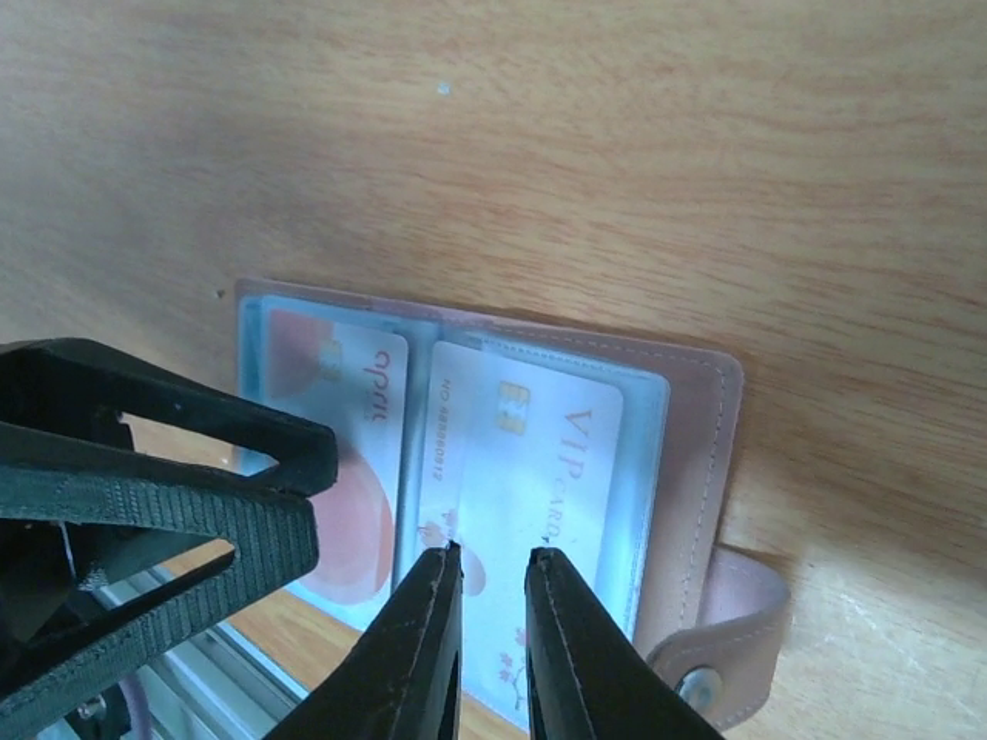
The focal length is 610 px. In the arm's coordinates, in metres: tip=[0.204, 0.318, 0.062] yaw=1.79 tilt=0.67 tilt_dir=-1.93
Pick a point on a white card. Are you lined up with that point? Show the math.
White card: pixel (522, 435)
Spot straight below the gripper: (604, 505)
Error right in the picture ≈ -0.018 m
Error up in the picture ≈ 0.014 m
Picture right, in the arm's axes = (cos(yaw), sin(yaw)) = (cos(1.79), sin(1.79)) = (-0.217, 0.976)
Picture up, in the arm's axes = (-sin(yaw), cos(yaw)) = (-0.976, -0.217)
Move = error right × picture right + error up × picture up = -0.018 × (-0.217, 0.976) + 0.014 × (-0.976, -0.217) = (-0.010, -0.021) m
Goal = tip + move = (0.204, 0.318) + (-0.010, -0.021) = (0.194, 0.297) m
Length of the move = √((-0.010)² + (-0.021)²) = 0.023 m
Lined up (within 0.02 m)? 0.023 ≥ 0.02, so no
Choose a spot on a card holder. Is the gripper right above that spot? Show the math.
Card holder: pixel (704, 609)
Spot straight below the gripper: (604, 505)
Error right in the picture ≈ 0.020 m
Error up in the picture ≈ -0.023 m
Picture right, in the arm's axes = (cos(yaw), sin(yaw)) = (cos(1.79), sin(1.79)) = (-0.217, 0.976)
Picture up, in the arm's axes = (-sin(yaw), cos(yaw)) = (-0.976, -0.217)
Move = error right × picture right + error up × picture up = 0.020 × (-0.217, 0.976) + (-0.023) × (-0.976, -0.217) = (0.018, 0.025) m
Goal = tip + move = (0.204, 0.318) + (0.018, 0.025) = (0.222, 0.343) m
Length of the move = √(0.018² + 0.025²) = 0.031 m
Lined up (within 0.02 m)? 0.031 ≥ 0.02, so no
